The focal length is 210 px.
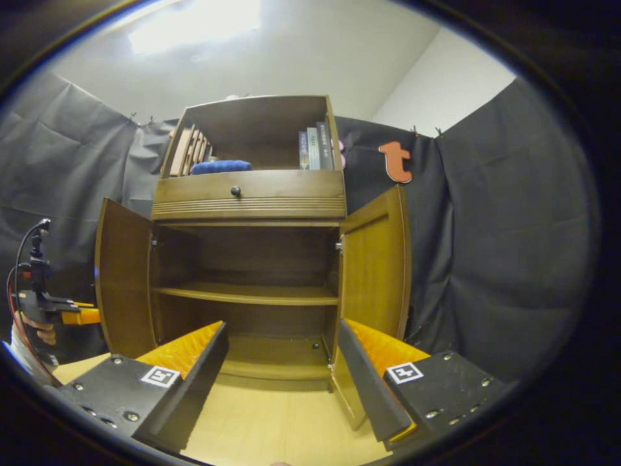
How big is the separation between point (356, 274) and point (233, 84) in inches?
93.74

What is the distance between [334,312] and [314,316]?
25.5 centimetres

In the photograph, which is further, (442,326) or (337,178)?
(442,326)

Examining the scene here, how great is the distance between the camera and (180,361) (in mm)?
75

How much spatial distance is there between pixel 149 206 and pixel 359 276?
0.899m

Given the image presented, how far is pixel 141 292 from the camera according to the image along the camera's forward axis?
0.391 meters

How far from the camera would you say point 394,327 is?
0.230m

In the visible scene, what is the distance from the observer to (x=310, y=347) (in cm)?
70.3

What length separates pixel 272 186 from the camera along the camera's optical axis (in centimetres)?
52.0

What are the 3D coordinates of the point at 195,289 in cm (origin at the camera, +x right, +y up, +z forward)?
(-33.9, -19.3, 52.5)

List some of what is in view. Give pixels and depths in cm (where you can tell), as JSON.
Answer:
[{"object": "wooden shoe cabinet", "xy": [251, 259], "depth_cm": 80.5}, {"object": "dark knob", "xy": [235, 191], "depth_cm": 49.1}, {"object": "pale wood floor", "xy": [267, 421]}, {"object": "shelf", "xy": [246, 294], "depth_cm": 54.8}]

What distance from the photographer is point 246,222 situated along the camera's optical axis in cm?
50.5

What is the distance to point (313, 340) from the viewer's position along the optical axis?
77.3cm

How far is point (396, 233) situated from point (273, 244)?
628 mm

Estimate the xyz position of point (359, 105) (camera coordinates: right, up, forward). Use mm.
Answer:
(673, 1802, 2084)

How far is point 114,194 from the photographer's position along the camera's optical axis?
594 mm

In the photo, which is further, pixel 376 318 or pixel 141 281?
pixel 141 281

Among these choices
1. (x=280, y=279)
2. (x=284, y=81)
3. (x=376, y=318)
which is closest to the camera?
(x=376, y=318)
